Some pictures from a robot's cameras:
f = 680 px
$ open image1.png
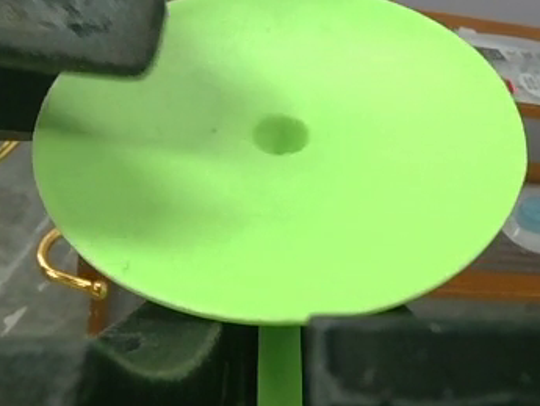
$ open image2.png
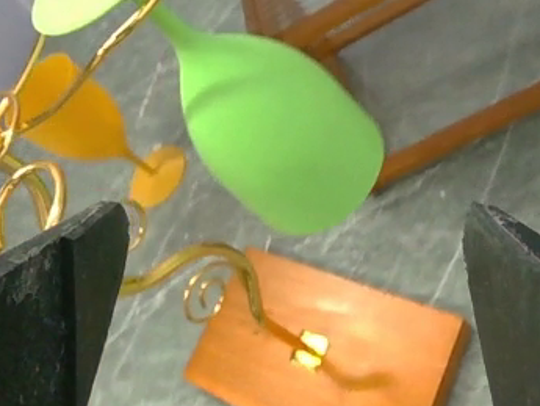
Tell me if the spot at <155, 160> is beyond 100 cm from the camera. No
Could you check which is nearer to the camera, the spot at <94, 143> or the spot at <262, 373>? The spot at <262, 373>
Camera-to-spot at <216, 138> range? Around 31.3 cm
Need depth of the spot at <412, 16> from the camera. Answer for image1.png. Around 11.5 cm
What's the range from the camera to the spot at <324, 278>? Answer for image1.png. Around 8.7 cm
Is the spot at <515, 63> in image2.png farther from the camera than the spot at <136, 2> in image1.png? Yes
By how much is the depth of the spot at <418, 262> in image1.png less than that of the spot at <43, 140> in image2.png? 53.6 cm
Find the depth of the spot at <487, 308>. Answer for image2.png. Around 12.9 cm
